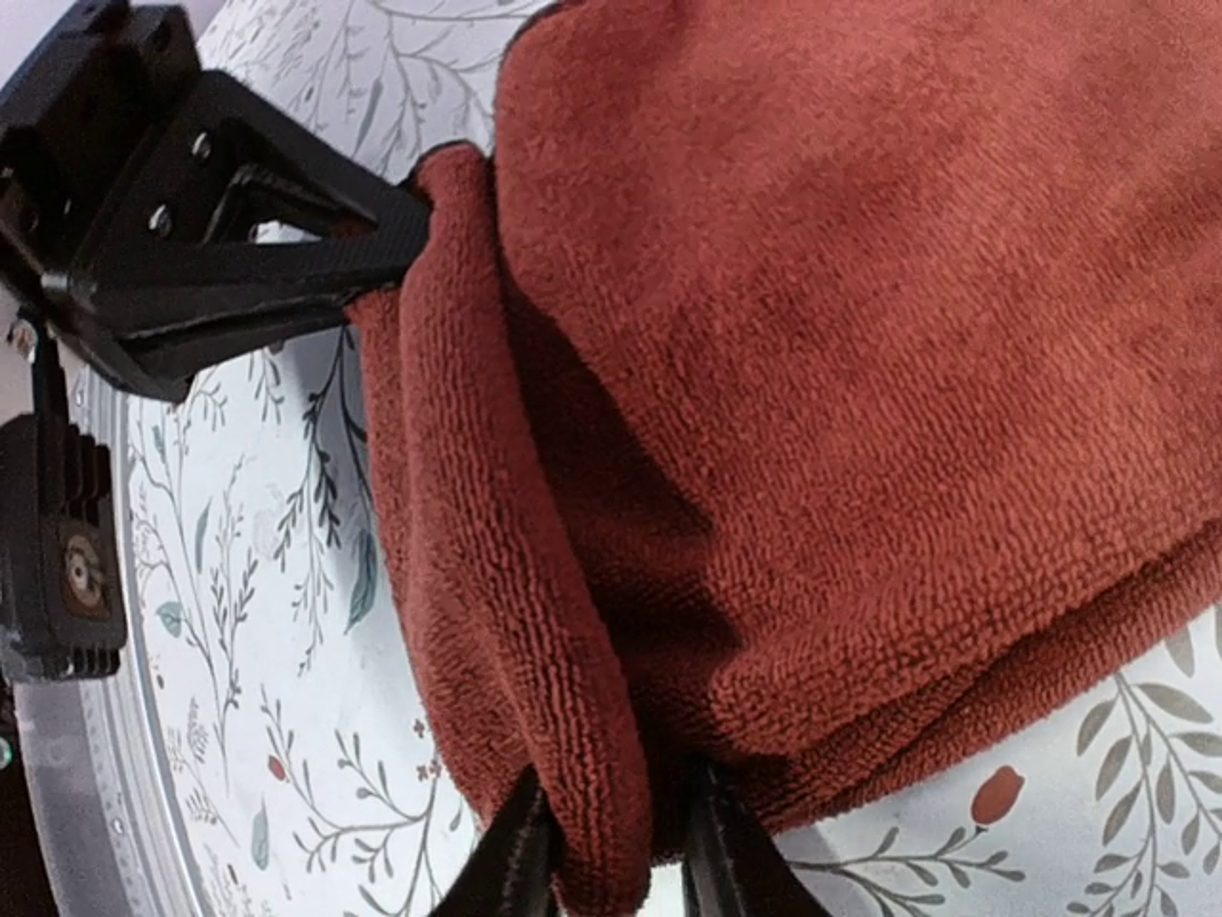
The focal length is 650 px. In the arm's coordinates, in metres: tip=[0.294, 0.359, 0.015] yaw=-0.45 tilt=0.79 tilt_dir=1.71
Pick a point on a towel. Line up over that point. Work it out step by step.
Towel: at (795, 377)
Spot straight below the gripper: (645, 774)
Gap right in the picture: about 0.029 m
Gap up in the picture: about 0.062 m
Picture right, in the arm's axes = (cos(yaw), sin(yaw)) = (cos(-0.45), sin(-0.45)) = (0.900, -0.435)
Picture up, in the arm's axes = (-sin(yaw), cos(yaw)) = (0.435, 0.900)
Move = gap right * picture right + gap up * picture up = 0.029 * (0.900, -0.435) + 0.062 * (0.435, 0.900) = (0.053, 0.043) m
New position = tip + move = (0.294, 0.359) + (0.053, 0.043) = (0.347, 0.402) m
Length of the move = sqrt(0.053^2 + 0.043^2) = 0.068 m
Lined up already (within 0.02 m)? 0.068 >= 0.02, so no
